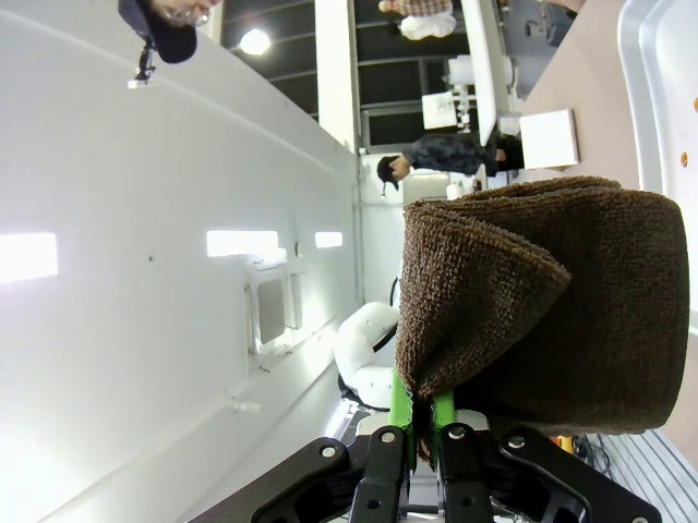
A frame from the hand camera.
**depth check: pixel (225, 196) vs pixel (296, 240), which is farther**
Pixel (296, 240)

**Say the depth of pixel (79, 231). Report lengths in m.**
Approx. 1.53 meters

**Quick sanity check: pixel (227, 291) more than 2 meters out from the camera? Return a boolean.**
True

